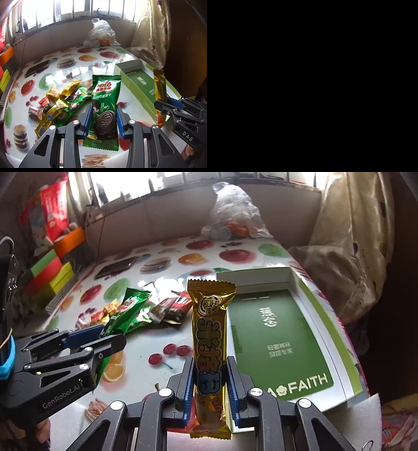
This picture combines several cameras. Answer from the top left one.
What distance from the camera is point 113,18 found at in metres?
0.480

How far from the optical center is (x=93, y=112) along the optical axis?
11.4 centimetres

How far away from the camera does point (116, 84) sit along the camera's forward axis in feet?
0.436

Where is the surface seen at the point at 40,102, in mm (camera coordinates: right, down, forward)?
(-193, 47, 186)

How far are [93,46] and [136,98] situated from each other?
42.5 cm

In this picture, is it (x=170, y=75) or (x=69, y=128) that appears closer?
(x=69, y=128)

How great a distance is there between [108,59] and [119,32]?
0.434 m

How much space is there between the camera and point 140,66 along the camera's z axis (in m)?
0.334

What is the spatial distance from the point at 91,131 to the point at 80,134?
41mm

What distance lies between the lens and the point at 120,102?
212 millimetres

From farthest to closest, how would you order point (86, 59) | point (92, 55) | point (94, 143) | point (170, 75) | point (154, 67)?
point (170, 75) > point (154, 67) > point (92, 55) > point (86, 59) > point (94, 143)

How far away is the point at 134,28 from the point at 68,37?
2.030 ft

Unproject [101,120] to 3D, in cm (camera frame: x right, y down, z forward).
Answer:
(-0.2, 4.8, 10.7)

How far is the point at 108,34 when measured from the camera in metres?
0.412

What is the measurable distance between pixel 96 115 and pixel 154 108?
15.1 centimetres

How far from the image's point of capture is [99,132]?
9.9 cm

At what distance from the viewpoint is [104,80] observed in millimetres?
140

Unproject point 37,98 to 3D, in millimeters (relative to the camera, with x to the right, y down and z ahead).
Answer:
(-225, 41, 203)

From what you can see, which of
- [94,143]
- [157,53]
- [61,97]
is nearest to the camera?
[94,143]

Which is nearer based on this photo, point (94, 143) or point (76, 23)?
point (94, 143)

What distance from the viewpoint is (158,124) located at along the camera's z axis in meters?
0.132

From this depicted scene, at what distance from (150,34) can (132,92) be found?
0.617 m

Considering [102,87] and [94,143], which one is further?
[102,87]
